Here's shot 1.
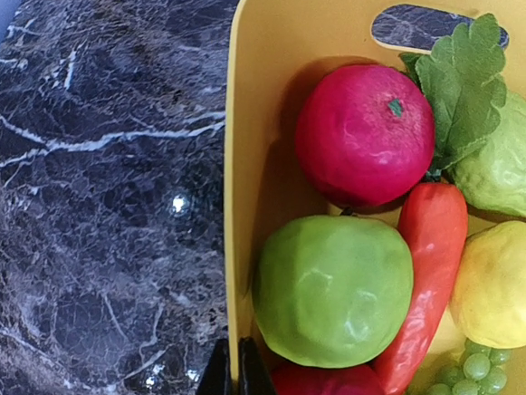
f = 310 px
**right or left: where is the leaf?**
right

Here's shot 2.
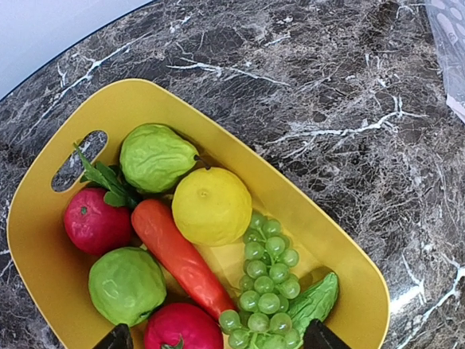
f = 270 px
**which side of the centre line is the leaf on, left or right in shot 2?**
left

